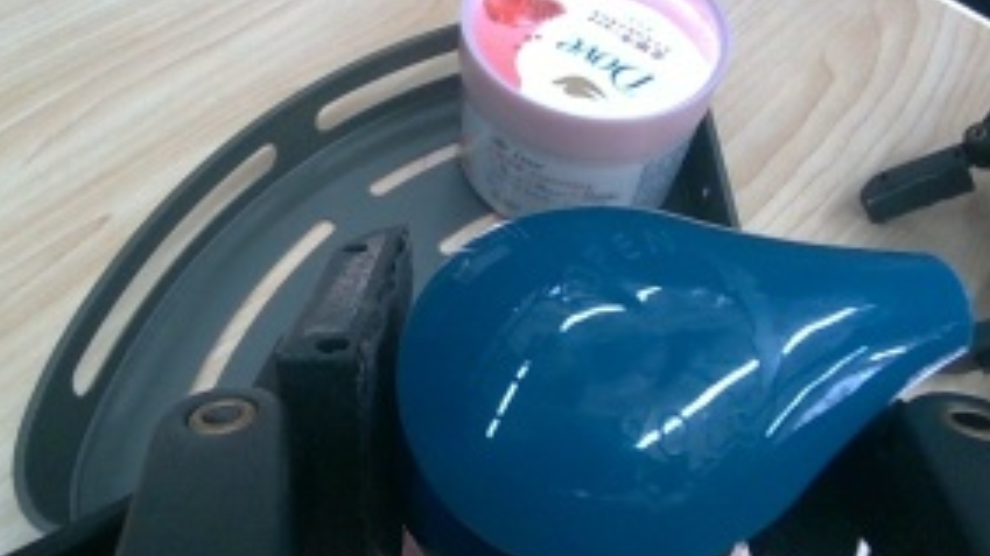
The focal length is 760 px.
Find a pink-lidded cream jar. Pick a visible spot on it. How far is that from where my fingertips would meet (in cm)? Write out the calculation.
Where the fingertips would meet: at (552, 310), depth ≈ 11.2 cm
Pink-lidded cream jar: at (592, 29), depth ≈ 26.7 cm
Ahead = object depth − fingertip depth = 26.7 − 11.2 = 15.5 cm
Right of the fingertips ≈ 2.9 cm
Down from the fingertips ≈ -9.0 cm
Distance = √(ahead² + right² + down²) = √(15.5² + 2.9² + (-9.0)²) = 18.2 cm
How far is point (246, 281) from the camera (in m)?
0.28
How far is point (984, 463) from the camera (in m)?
0.07
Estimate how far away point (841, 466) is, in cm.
8.1
